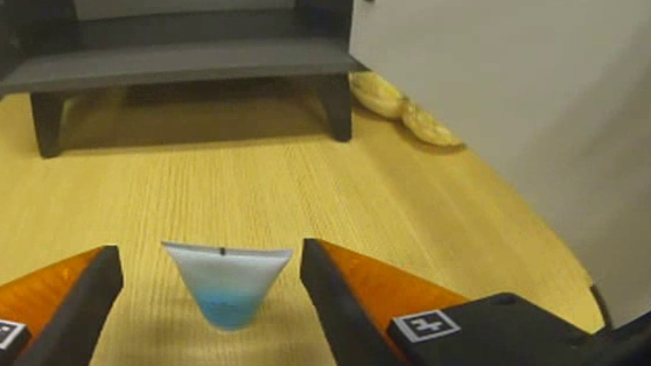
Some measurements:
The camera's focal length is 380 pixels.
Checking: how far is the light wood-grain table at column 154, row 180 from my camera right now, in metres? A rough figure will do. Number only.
0.28
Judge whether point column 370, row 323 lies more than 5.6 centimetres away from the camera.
Yes
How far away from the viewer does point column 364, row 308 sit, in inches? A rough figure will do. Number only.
4
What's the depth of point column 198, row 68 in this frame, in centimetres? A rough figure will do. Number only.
26
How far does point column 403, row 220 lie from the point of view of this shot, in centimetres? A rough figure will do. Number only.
28
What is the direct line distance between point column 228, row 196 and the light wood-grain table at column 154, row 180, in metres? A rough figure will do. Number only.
0.06
